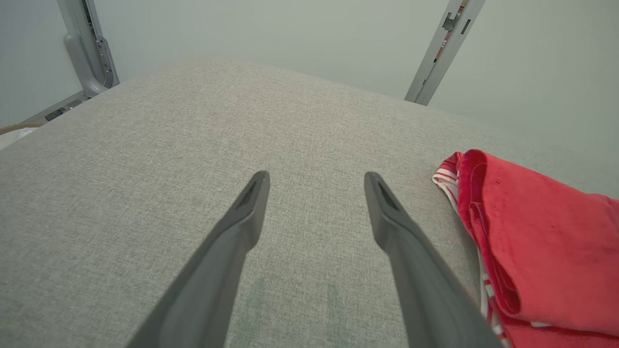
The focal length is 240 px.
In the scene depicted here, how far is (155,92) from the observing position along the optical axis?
29.3cm

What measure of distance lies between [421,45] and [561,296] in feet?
2.100

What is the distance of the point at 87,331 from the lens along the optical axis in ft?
0.381

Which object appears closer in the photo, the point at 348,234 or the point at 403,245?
the point at 403,245

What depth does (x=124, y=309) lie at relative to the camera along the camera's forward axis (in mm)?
127

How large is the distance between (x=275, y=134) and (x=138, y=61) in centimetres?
78.7

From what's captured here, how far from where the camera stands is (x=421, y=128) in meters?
0.332

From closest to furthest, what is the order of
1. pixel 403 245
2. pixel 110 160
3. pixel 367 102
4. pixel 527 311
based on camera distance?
pixel 403 245
pixel 527 311
pixel 110 160
pixel 367 102

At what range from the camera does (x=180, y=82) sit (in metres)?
0.322

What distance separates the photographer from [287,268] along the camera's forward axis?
160 millimetres

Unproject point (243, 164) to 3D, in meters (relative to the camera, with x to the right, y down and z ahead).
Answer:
(-0.062, -0.002, 0.218)

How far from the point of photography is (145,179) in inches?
7.45

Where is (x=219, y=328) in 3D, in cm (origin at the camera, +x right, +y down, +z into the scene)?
(-2.4, 4.3, 6.0)

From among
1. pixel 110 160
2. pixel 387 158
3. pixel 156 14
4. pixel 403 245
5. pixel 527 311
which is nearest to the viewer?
pixel 403 245

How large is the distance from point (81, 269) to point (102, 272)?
13 mm

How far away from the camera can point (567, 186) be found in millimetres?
211

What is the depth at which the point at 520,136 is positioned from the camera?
15.84 inches

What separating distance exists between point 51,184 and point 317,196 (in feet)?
0.691

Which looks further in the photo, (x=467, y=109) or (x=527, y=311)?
(x=467, y=109)

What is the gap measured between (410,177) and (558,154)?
13.21 inches

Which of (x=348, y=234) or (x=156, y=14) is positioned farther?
(x=156, y=14)

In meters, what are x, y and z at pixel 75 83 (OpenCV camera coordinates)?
(-0.723, -0.253, 0.687)

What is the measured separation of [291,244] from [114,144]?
0.620 feet
